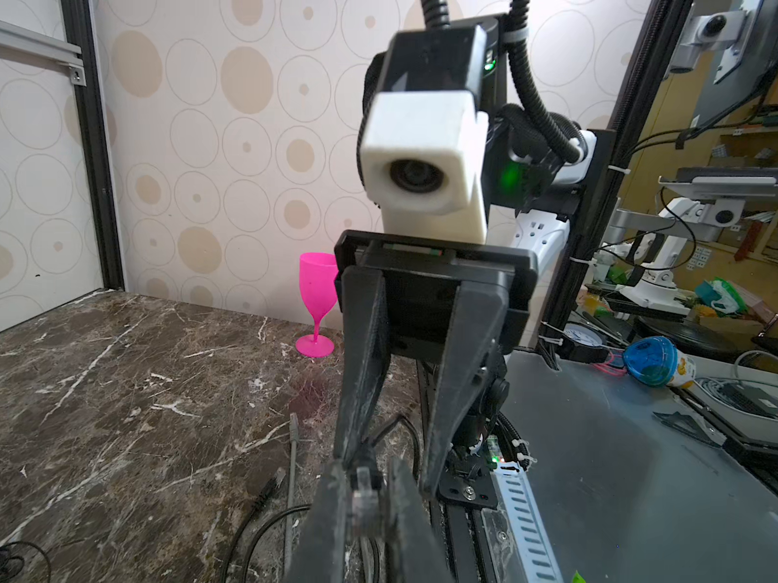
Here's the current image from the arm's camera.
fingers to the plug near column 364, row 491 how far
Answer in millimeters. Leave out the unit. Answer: 8
